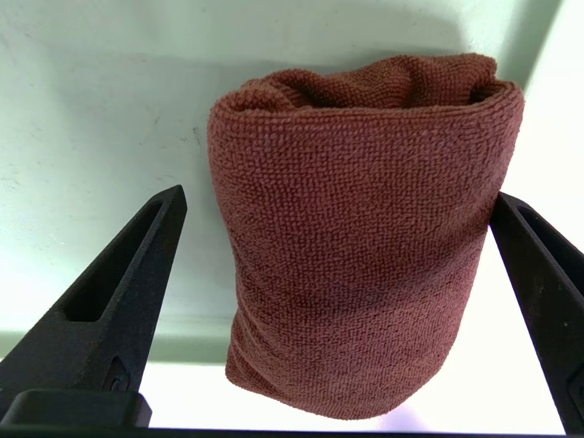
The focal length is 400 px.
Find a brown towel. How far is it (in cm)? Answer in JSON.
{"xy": [362, 154], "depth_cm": 8.5}
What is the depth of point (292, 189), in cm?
8.6
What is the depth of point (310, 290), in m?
0.103
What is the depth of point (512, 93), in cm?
9.8
